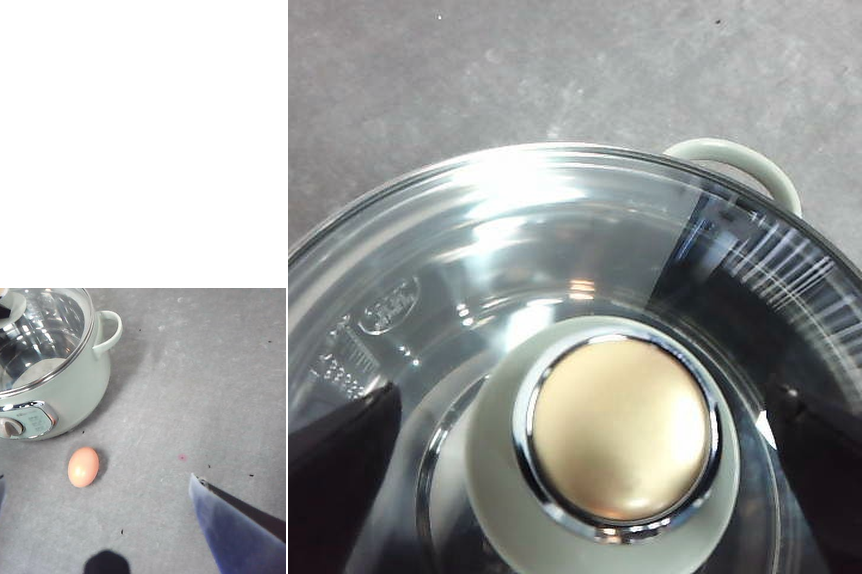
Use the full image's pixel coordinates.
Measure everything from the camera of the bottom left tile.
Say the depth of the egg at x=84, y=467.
36.7 centimeters.
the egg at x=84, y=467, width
4.3 centimeters.
